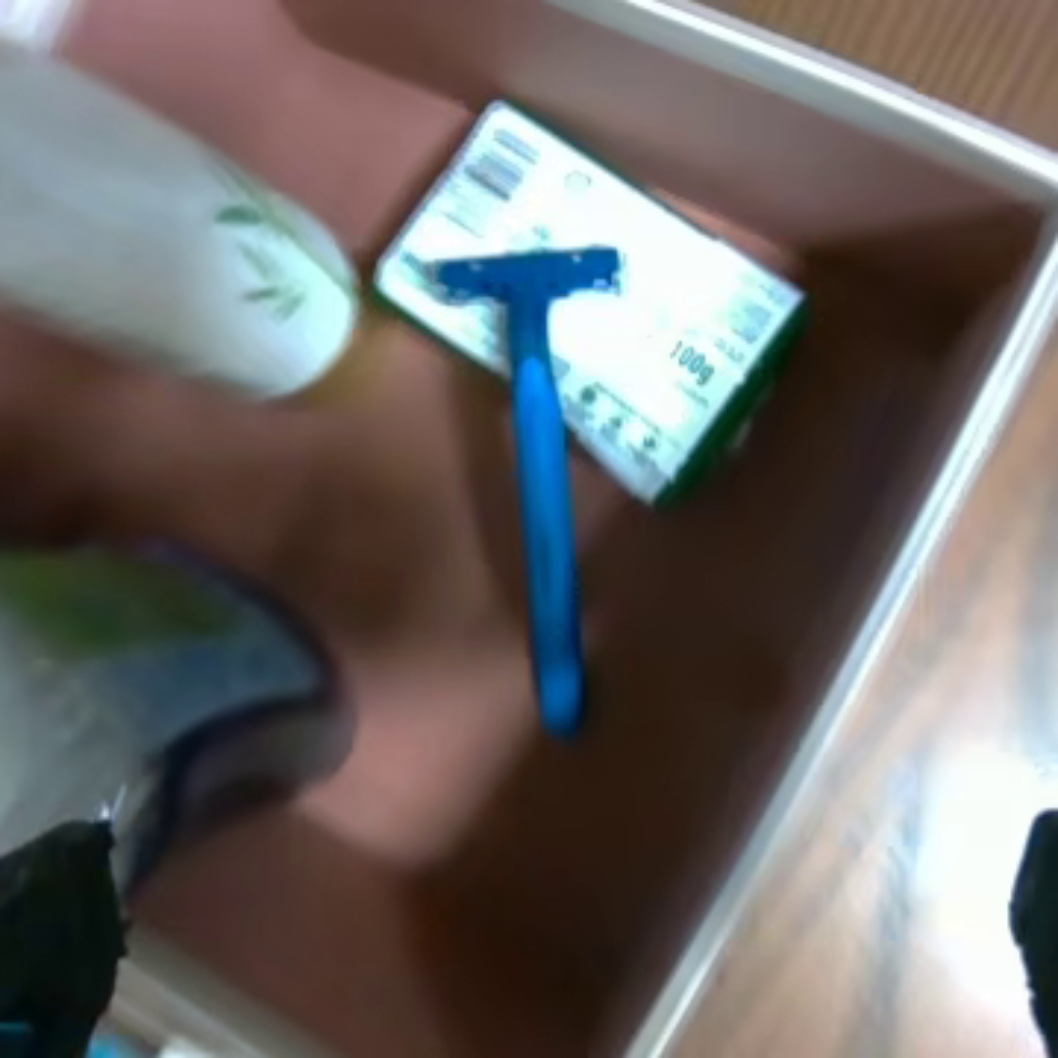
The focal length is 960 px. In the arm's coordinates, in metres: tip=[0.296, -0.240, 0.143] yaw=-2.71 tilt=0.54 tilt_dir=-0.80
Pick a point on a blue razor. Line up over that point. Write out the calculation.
Blue razor: pixel (524, 280)
Where the gripper would land: (657, 695)
Gap right in the image ~ -0.027 m
Gap up in the image ~ 0.096 m
Image right, in the arm's axes = (cos(yaw), sin(yaw)) = (cos(-2.71), sin(-2.71)) = (-0.908, -0.418)
Image up, in the arm's axes = (-sin(yaw), cos(yaw)) = (0.418, -0.908)
Move = gap right * image right + gap up * image up = -0.027 * (-0.908, -0.418) + 0.096 * (0.418, -0.908) = (0.065, -0.076) m
Target = tip + move = (0.296, -0.240) + (0.065, -0.076) = (0.361, -0.316) m
Length of the move = sqrt(0.065**2 + (-0.076)**2) = 0.100 m
Lined up before the move (within 0.02 m)? 0.100 >= 0.02, so no
